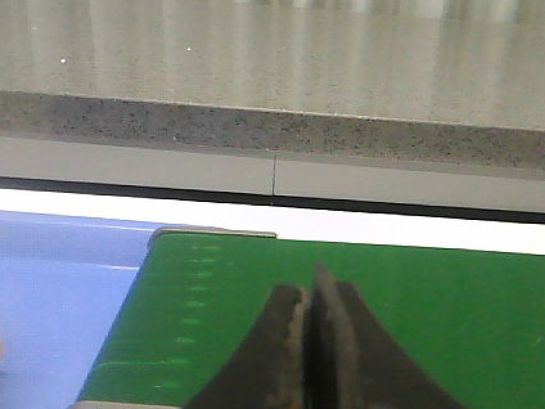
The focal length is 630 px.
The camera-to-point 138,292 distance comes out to 0.348 m.
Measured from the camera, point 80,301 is 0.444 m away.
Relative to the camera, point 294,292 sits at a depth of 0.118 m.
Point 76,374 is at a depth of 0.384 m.
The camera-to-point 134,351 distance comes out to 0.306 m.
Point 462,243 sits 0.546 m from the camera.
